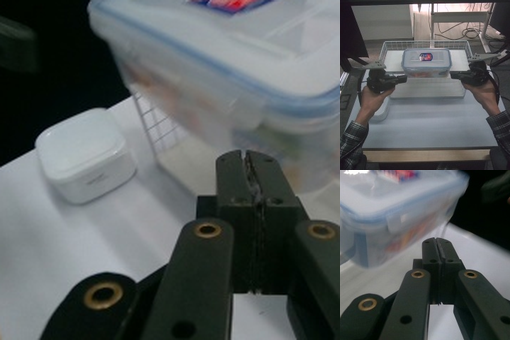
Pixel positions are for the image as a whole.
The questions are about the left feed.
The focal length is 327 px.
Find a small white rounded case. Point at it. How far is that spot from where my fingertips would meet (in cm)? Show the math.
Where the fingertips would meet: at (242, 179), depth ≈ 11.2 cm
Small white rounded case: at (84, 151), depth ≈ 43.1 cm
Ahead = object depth - fingertip depth = 43.1 - 11.2 = 31.9 cm
Right of the fingertips ≈ -18.4 cm
Down from the fingertips ≈ -1.7 cm
Straight-line distance = √(ahead² + right² + down²) = √(31.9² + (-18.4)² + (-1.7)²) = 36.9 cm
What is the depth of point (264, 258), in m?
0.078
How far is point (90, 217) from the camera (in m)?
0.433
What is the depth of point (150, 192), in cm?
45.1
